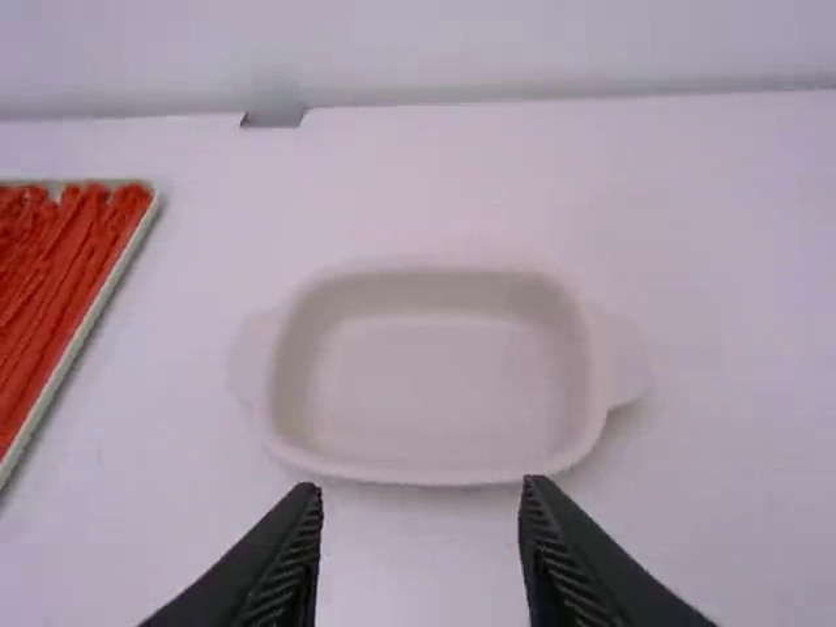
The object referred to as the white dish seen at 413,375 is roughly 21.6cm long.
